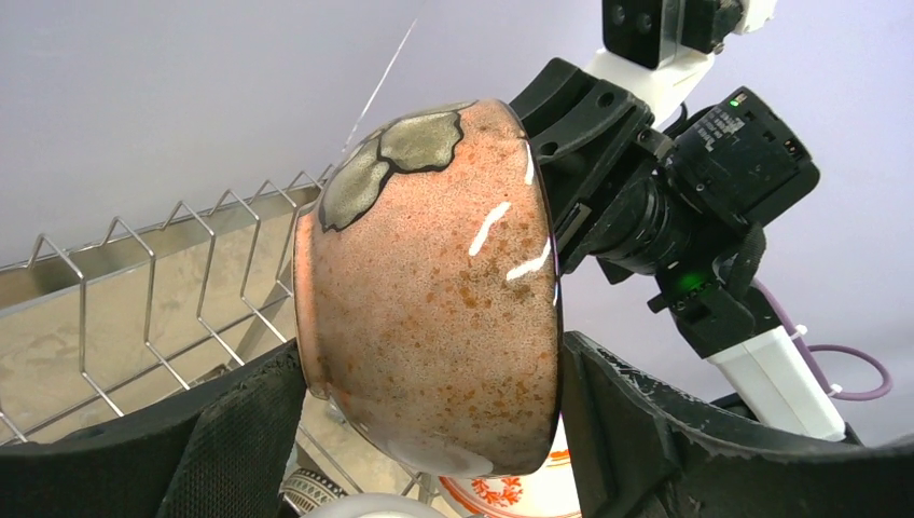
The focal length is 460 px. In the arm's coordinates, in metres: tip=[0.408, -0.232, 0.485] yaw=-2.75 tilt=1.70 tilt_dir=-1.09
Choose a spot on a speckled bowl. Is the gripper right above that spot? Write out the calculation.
Speckled bowl: at (427, 269)
Spot straight below the gripper: below the image
Offset right in the image ≈ -0.025 m
Offset up in the image ≈ -0.017 m (measured parallel to the ground, though from here the point appears above the landing spot)
Image right, in the arm's axes = (cos(yaw), sin(yaw)) = (cos(-2.75), sin(-2.75)) = (-0.924, -0.382)
Image up, in the arm's axes = (-sin(yaw), cos(yaw)) = (0.382, -0.924)
Move = offset right × image right + offset up × image up = -0.025 × (-0.924, -0.382) + (-0.017) × (0.382, -0.924) = (0.017, 0.025) m
Target = tip + move = (0.408, -0.232) + (0.017, 0.025) = (0.425, -0.207) m
Length of the move = √(0.017² + 0.025²) = 0.030 m
Lined up (within 0.02 m)? 0.030 ≥ 0.02, so no
